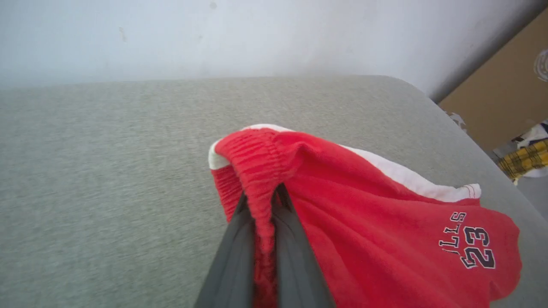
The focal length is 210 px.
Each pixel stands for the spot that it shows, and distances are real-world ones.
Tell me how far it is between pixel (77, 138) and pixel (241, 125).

140 millimetres

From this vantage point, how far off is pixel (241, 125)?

228 millimetres

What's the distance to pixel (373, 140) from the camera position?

275 millimetres

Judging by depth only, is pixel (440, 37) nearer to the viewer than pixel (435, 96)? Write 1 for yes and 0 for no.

1

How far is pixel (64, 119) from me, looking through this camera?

180 millimetres

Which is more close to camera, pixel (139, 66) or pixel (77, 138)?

pixel (77, 138)

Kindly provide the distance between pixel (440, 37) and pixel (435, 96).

335 millimetres

